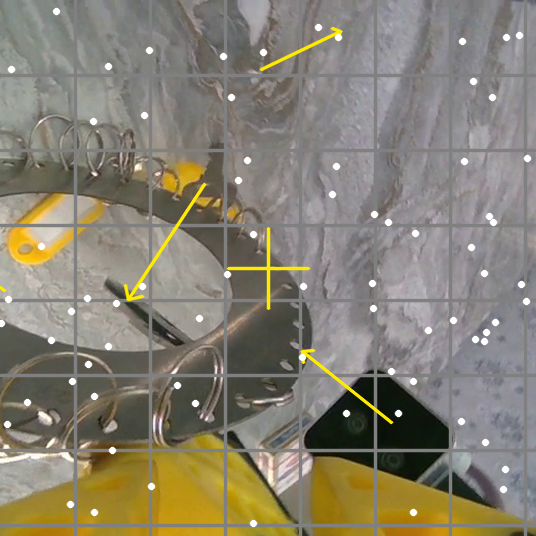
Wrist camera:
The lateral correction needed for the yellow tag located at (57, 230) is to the left.
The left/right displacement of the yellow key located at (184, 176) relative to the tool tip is 0.02 metres left.
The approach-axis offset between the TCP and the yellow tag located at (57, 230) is 0.13 metres.
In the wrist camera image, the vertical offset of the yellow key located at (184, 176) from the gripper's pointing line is 0.02 metres up.
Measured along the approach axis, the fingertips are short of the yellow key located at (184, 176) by 0.18 metres.
